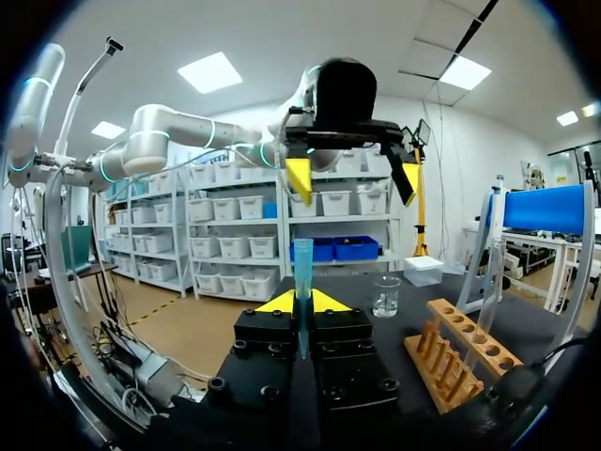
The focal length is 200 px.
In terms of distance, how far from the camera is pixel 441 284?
19.27 inches

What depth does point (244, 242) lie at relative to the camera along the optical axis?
2.072 m

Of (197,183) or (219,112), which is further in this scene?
(219,112)

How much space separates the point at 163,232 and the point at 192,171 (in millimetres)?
1212

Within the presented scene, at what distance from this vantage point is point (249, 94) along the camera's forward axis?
7.192 ft

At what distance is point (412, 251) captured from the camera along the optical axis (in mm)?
2245

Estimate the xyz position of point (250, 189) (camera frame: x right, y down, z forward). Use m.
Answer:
(-0.684, -0.383, 2.426)

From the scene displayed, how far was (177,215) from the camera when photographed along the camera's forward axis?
7.084 feet

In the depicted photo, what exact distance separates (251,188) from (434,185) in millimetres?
2410

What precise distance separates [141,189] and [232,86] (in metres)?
2.204

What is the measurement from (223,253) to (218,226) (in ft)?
2.088

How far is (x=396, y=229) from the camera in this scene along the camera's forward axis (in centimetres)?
214.5

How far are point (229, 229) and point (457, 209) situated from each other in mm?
3171

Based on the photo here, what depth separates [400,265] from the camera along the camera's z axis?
1.845m

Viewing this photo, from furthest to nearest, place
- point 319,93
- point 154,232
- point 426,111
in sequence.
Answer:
point 154,232 > point 426,111 > point 319,93

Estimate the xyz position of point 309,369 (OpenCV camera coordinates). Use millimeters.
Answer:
(8, 232, 242)

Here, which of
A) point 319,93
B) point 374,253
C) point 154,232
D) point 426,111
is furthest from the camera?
point 154,232

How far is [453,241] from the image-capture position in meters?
2.172

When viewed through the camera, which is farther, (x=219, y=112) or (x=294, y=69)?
(x=219, y=112)

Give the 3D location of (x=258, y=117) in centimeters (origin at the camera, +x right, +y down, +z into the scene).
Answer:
(-63.1, -140.3, 243.5)

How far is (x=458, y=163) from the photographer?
2.139 metres

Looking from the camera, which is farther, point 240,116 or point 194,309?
point 240,116

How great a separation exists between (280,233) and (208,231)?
1263 mm
